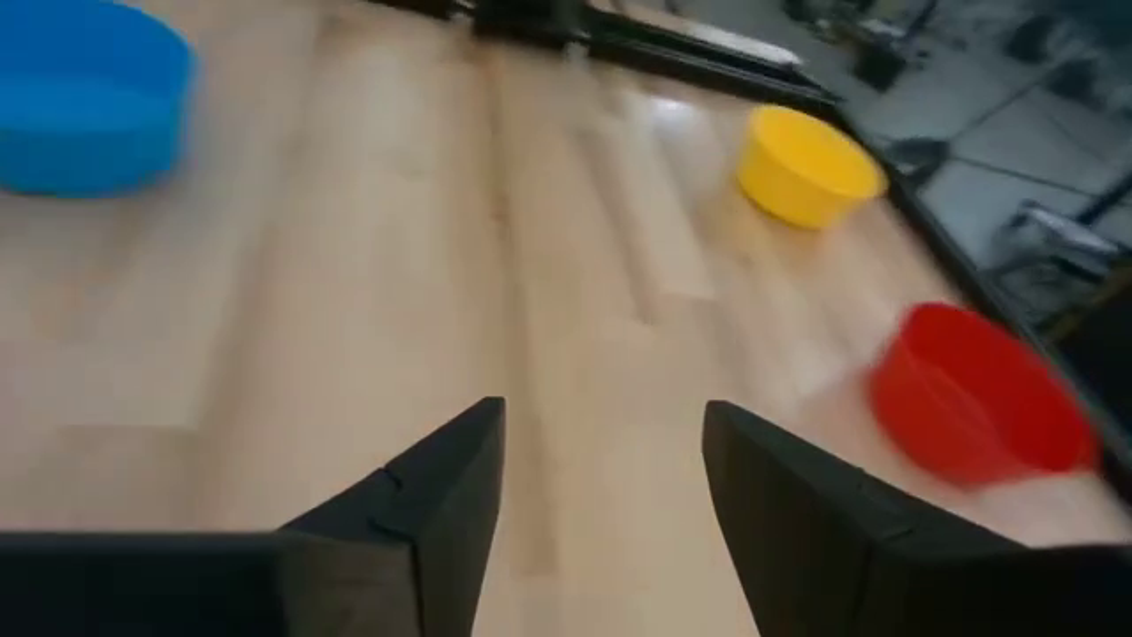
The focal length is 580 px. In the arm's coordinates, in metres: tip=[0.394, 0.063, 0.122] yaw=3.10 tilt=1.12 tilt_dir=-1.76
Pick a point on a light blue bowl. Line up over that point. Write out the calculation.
Light blue bowl: pixel (96, 62)
Going straight down, the gripper lands at: (477, 621)
Offset right in the image ≈ -0.236 m
Offset up in the image ≈ 0.246 m
Image right, in the arm's axes = (cos(yaw), sin(yaw)) = (cos(3.10), sin(3.10)) = (-0.999, 0.042)
Image up, in the arm's axes = (-sin(yaw), cos(yaw)) = (-0.042, -0.999)
Move = offset right × image right + offset up × image up = -0.236 × (-0.999, 0.042) + 0.246 × (-0.042, -0.999) = (0.225, -0.256) m
Target = tip + move = (0.394, 0.063) + (0.225, -0.256) = (0.619, -0.193) m
Length of the move = √(0.225² + (-0.256)²) = 0.341 m
Lined up to begin with (within 0.02 m)? 0.341 ≥ 0.02, so no
